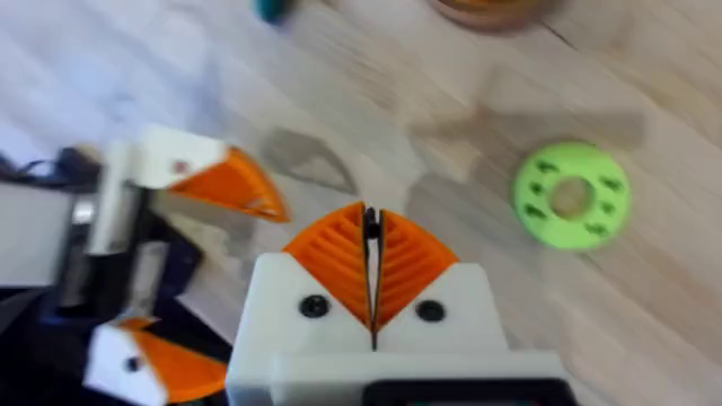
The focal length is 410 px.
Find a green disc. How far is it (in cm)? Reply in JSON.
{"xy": [565, 161], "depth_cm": 34.4}
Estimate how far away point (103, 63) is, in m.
0.444
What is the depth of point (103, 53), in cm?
44.2
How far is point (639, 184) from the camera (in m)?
0.353
